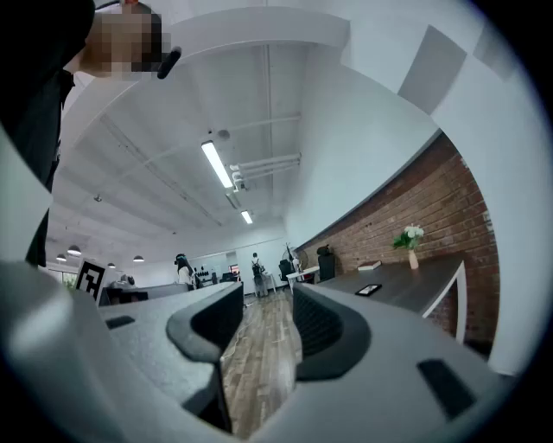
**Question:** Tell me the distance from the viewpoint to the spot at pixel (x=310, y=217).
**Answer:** 2.7 metres

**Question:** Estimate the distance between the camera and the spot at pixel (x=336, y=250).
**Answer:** 2.2 metres

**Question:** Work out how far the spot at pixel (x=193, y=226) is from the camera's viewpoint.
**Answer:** 5.2 metres

